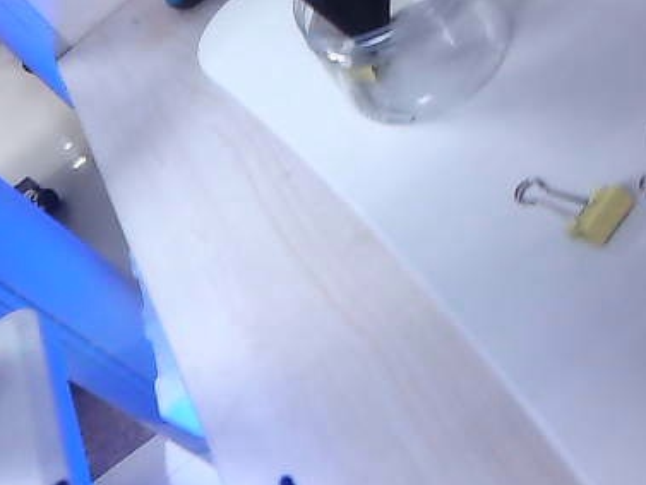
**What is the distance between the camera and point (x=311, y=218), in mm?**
509mm

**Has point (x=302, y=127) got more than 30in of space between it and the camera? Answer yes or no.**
no

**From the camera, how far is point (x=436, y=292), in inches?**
14.5in

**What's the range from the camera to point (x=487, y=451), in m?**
0.382m

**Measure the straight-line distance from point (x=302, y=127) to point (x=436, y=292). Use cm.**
15.2cm

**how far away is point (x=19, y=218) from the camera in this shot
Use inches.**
34.9in

